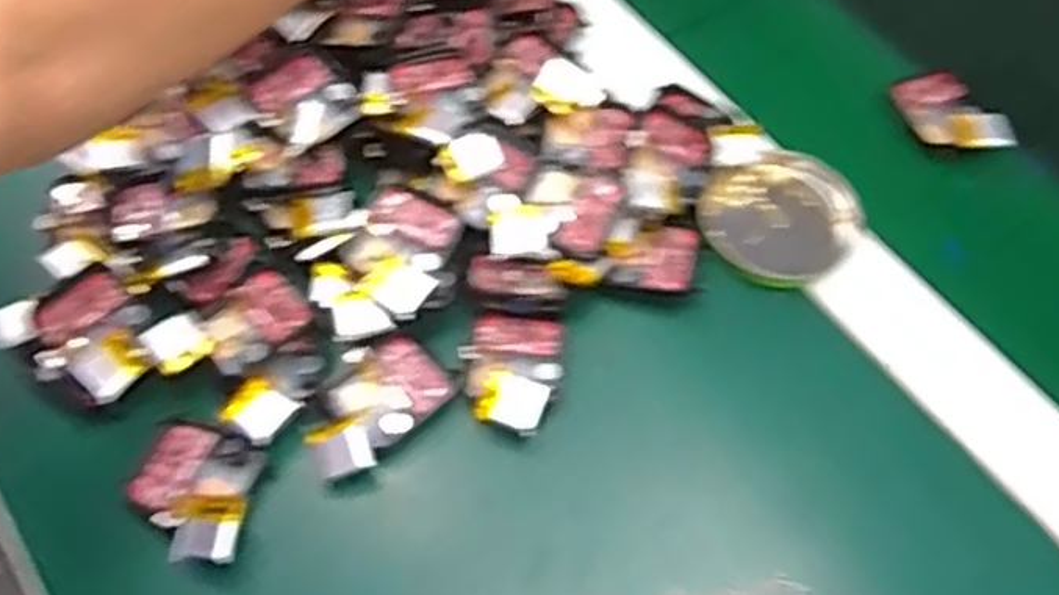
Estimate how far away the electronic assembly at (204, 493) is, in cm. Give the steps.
Endpoints: (214, 426), (170, 561)
Physical span ≈ 5.0 cm
Apparent span = √((214 − 170)² + (561 − 426)²) = 142 px
Focal length ≈ 980 px
Distance = focal length × physical span ÷ apparent span = 980 × 5.0 ÷ 142 = 34.5 cm
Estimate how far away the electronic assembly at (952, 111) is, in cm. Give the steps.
Endpoints: (889, 87), (1017, 145)
Physical span ≈ 6.7 cm
Apparent span = √((1017 − 889)² + (145 − 87)²) = 141 px
Distance = focal length × physical span ÷ apparent span = 980 × 6.7 ÷ 141 = 46.6 cm
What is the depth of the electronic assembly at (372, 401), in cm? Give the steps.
Endpoints: (319, 474), (441, 368)
Physical span ≈ 6.1 cm
Apparent span = √((441 − 319)² + (474 − 368)²) = 162 px
Distance = focal length × physical span ÷ apparent span = 980 × 6.1 ÷ 162 = 36.9 cm
